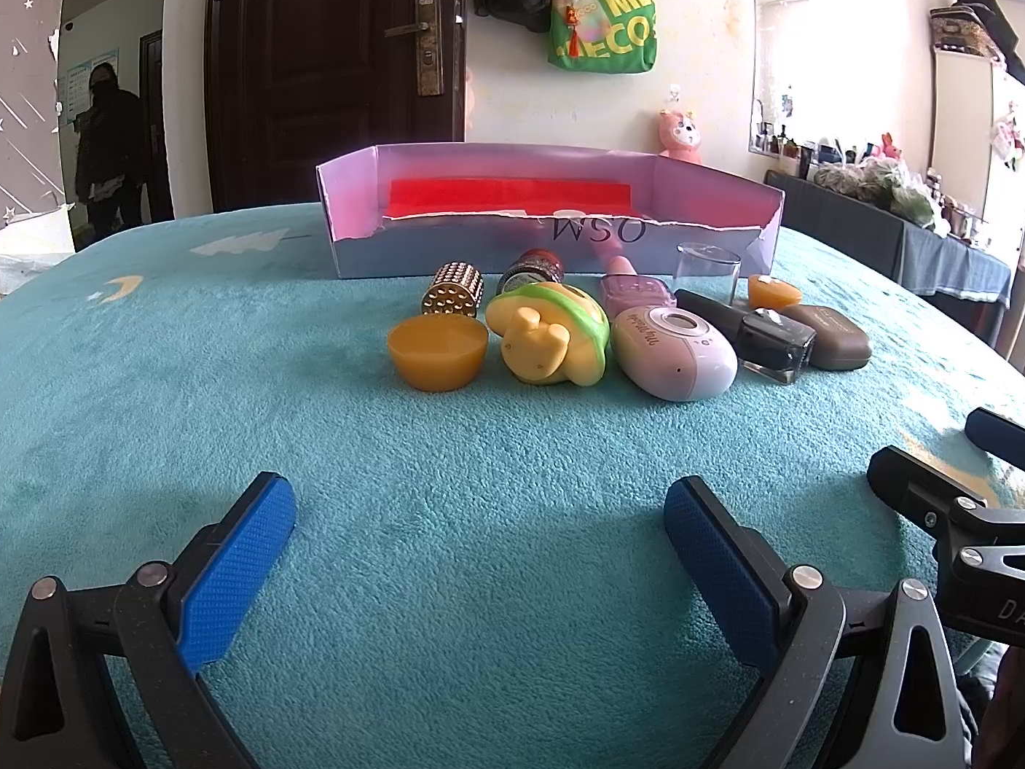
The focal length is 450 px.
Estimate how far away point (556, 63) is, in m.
1.068
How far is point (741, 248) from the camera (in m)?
0.265
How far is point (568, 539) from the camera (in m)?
0.103
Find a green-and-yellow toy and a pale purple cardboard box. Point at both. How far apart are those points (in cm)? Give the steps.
Green-and-yellow toy: at (551, 334), depth ≈ 14.5 cm
Pale purple cardboard box: at (554, 235), depth ≈ 24.7 cm
Offset in the image plane ≈ 6.3 cm
Depth offset = 24.7 − 14.5 = 10.2 cm
Distance = √(offset in the image plane² + depth offset²) = √(6.3² + 10.2²) = 12.0 cm
